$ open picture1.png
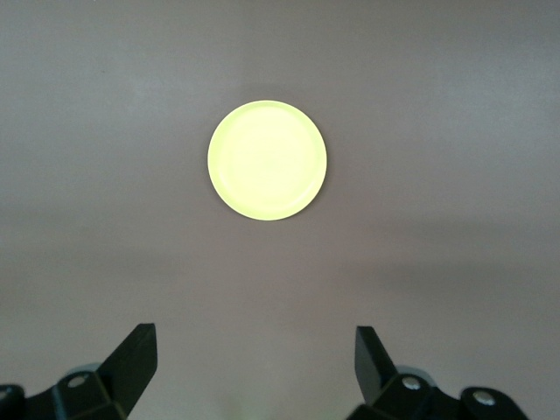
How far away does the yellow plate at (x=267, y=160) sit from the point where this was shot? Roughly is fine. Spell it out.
Five hundred thirty-nine millimetres

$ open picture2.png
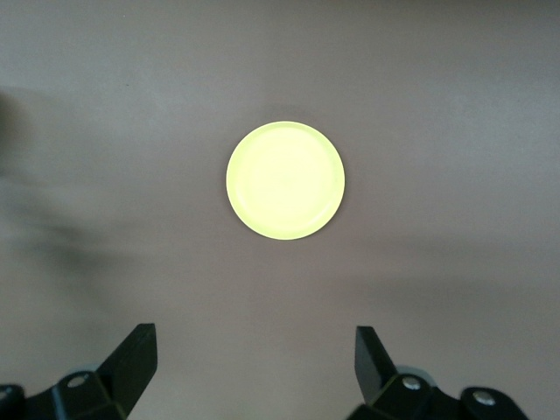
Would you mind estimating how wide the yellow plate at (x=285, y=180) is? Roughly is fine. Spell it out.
One hundred eighty-seven millimetres

